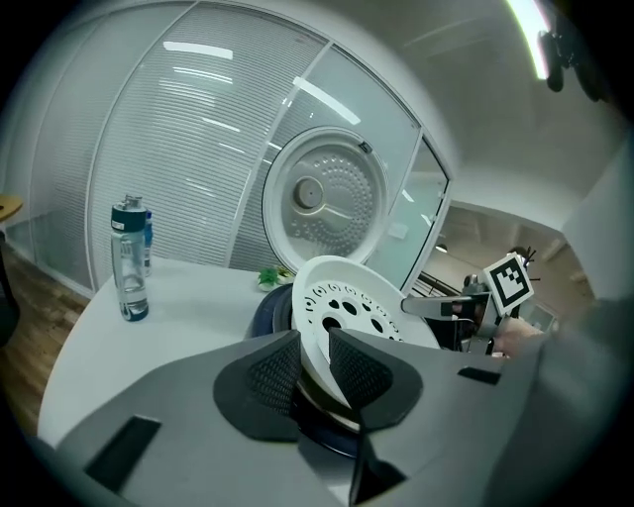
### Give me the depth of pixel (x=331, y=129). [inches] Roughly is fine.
7 inches

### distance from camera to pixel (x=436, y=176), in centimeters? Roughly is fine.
144 centimeters

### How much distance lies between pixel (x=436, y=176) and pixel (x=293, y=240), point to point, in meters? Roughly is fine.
2.16 meters

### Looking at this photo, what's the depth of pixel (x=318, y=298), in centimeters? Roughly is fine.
16 centimeters

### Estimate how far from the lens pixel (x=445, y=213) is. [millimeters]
1610 millimeters

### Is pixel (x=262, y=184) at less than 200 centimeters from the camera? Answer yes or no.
yes

